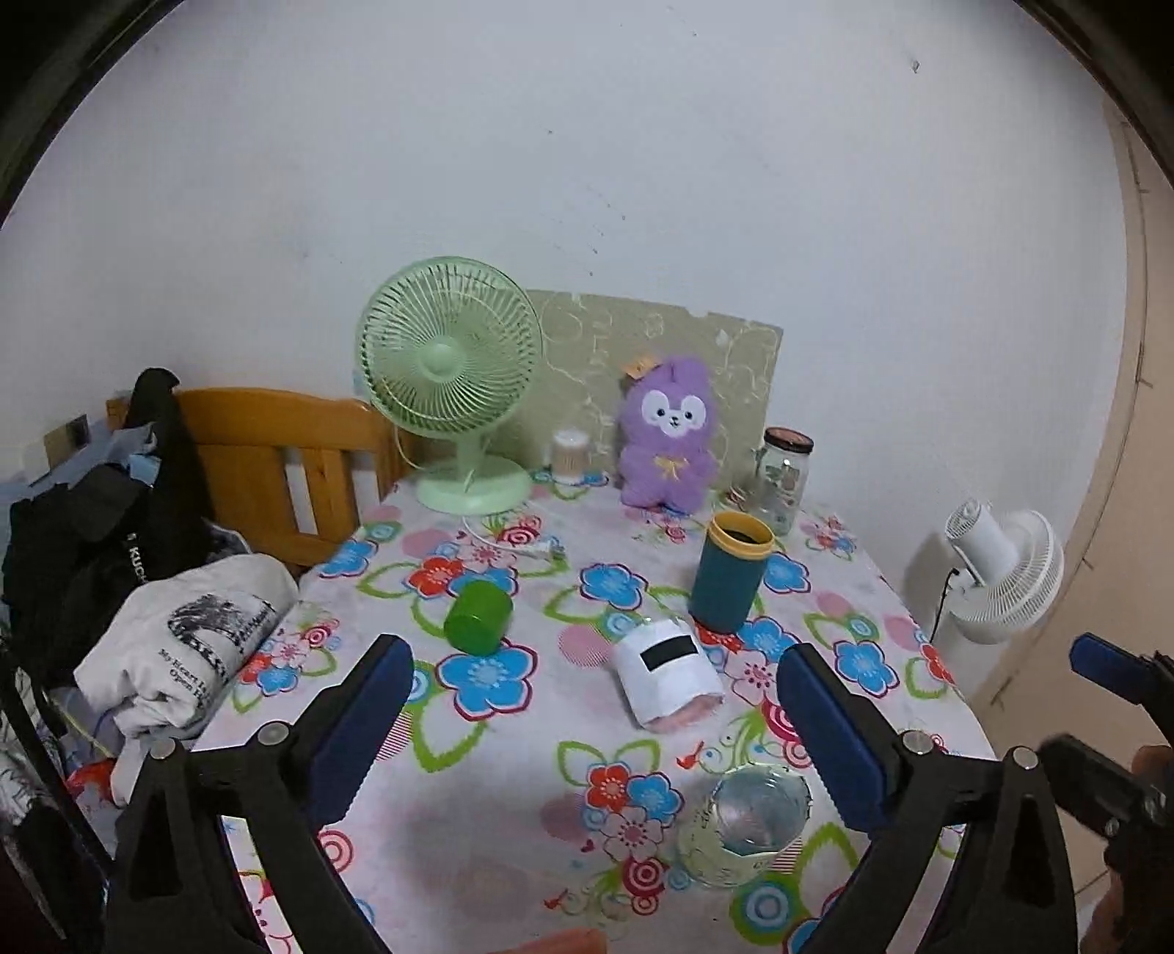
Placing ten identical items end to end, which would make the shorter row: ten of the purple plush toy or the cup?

The cup

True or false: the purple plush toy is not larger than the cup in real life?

False

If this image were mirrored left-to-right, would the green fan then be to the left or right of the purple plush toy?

Right

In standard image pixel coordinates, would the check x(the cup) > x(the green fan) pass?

Yes

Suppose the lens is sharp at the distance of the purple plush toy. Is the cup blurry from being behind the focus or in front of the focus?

In front of the focus

